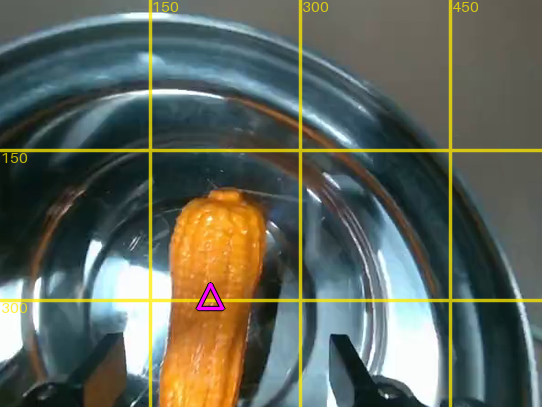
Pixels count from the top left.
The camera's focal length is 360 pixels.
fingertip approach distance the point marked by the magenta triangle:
2 centimetres.
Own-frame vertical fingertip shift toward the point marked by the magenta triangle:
Up.
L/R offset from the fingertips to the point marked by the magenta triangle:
Left: 1 centimetre.
